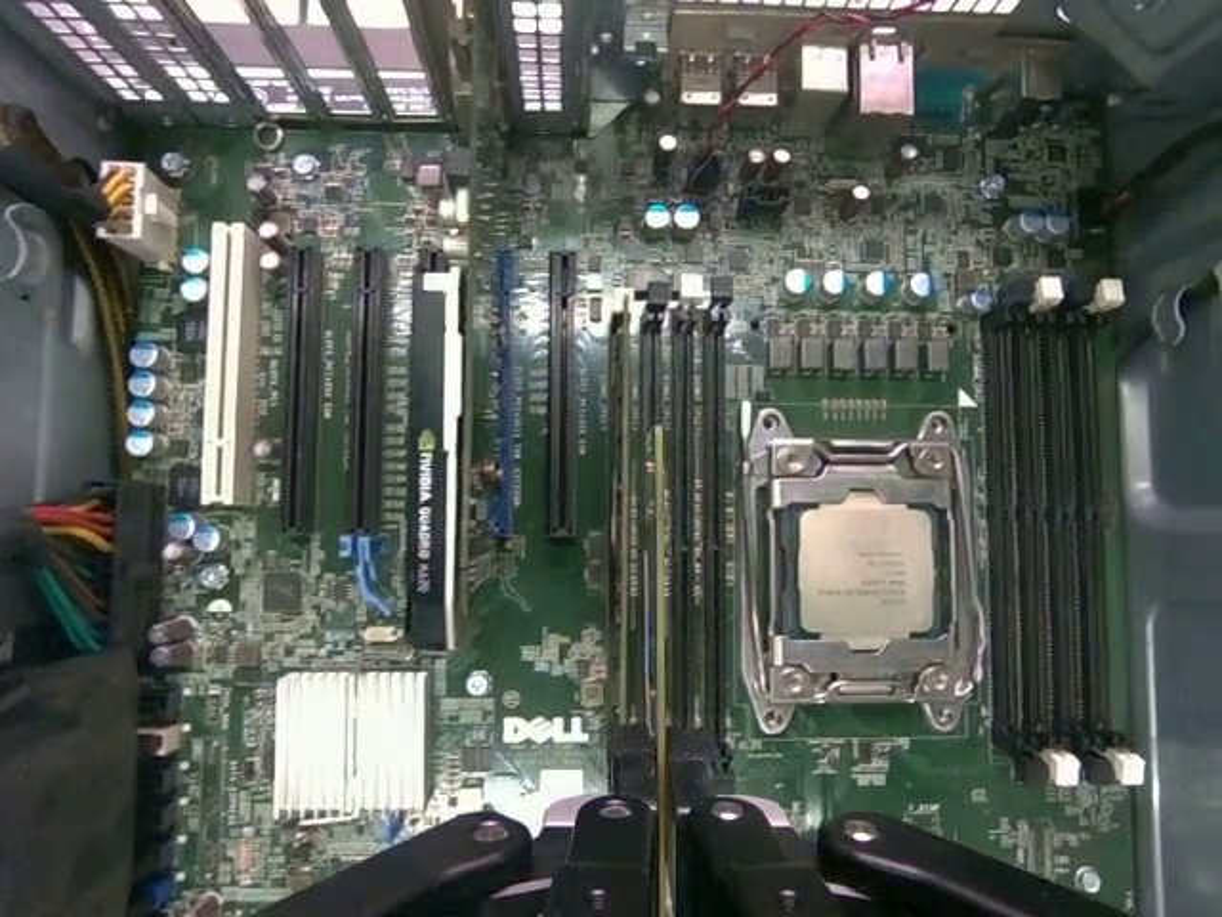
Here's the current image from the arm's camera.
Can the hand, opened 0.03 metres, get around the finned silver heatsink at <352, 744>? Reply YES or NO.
NO
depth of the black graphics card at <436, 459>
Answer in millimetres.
172 millimetres
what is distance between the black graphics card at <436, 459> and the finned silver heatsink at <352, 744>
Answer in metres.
0.106 metres
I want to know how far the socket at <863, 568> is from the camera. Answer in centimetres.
23.7 centimetres
